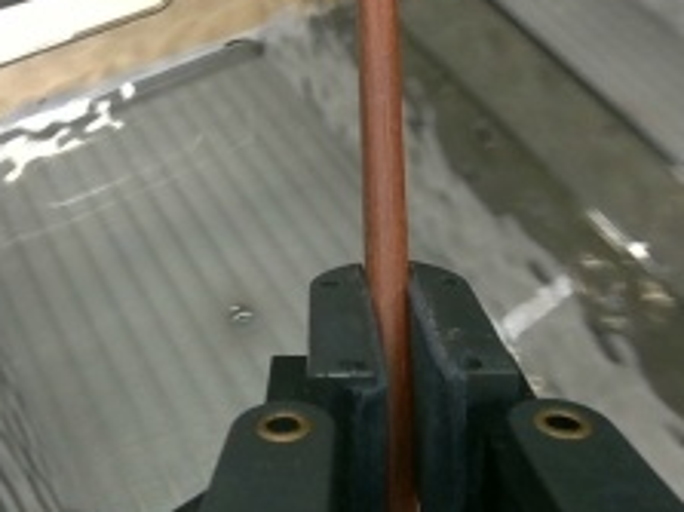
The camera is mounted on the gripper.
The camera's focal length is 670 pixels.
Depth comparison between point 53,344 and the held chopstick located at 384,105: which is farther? Probably point 53,344.
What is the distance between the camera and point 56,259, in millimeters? It's about 240 mm away.
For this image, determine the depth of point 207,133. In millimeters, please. 277 mm from the camera.
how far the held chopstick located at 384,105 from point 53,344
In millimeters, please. Approximately 169 mm.
